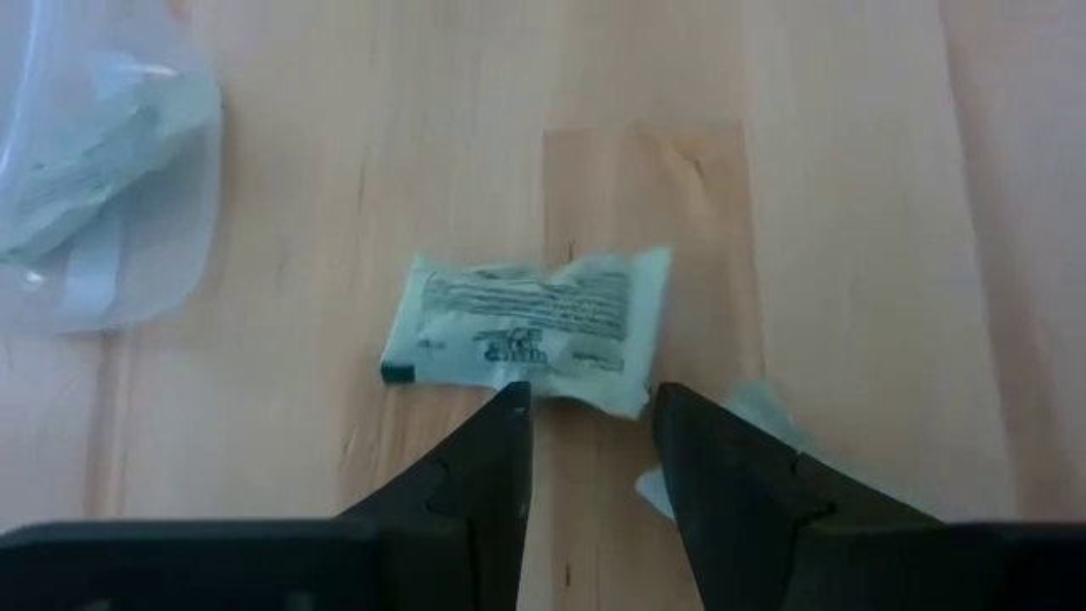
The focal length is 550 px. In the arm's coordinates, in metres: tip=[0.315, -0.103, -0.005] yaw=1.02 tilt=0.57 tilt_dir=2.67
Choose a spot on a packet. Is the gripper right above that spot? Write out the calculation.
Packet: pixel (499, 325)
Spot straight below the gripper: (598, 406)
Offset right in the picture ≈ -0.018 m
Offset up in the picture ≈ 0.015 m
Picture right, in the arm's axes = (cos(yaw), sin(yaw)) = (cos(1.02), sin(1.02)) = (0.523, 0.852)
Picture up, in the arm's axes = (-sin(yaw), cos(yaw)) = (-0.852, 0.523)
Move = offset right × picture right + offset up × picture up = -0.018 × (0.523, 0.852) + 0.015 × (-0.852, 0.523) = (-0.022, -0.007) m
Goal = tip + move = (0.315, -0.103) + (-0.022, -0.007) = (0.293, -0.110) m
Length of the move = √((-0.022)² + (-0.007)²) = 0.023 m
Lined up (within 0.02 m)? 0.023 ≥ 0.02, so no
